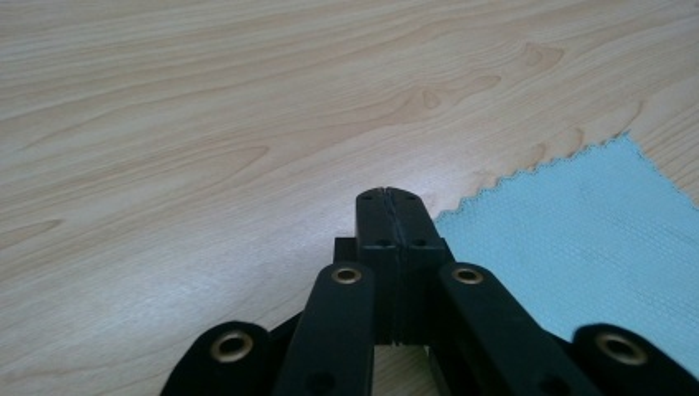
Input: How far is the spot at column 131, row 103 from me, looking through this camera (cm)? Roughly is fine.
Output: It's 19 centimeters away.
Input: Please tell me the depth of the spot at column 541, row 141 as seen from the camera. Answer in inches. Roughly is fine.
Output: That's 9 inches.
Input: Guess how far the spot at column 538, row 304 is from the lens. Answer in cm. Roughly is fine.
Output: 17 centimeters, roughly.
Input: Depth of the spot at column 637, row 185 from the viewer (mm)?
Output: 211 millimeters or so.
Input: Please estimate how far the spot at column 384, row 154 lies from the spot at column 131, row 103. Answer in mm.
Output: Approximately 142 millimeters.
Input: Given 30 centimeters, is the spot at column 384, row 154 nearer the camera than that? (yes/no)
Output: Yes
